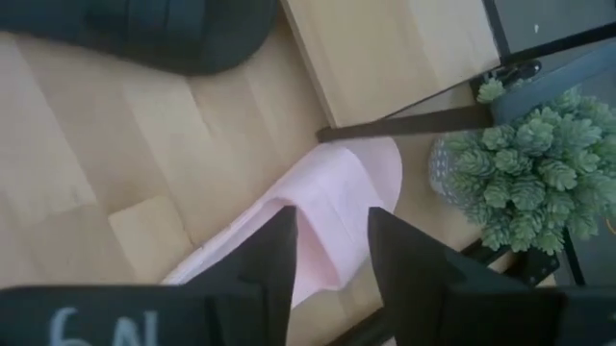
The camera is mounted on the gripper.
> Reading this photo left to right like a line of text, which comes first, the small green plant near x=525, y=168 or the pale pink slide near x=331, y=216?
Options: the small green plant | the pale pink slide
the pale pink slide
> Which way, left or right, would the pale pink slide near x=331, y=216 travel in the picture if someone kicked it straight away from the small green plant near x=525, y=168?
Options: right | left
left
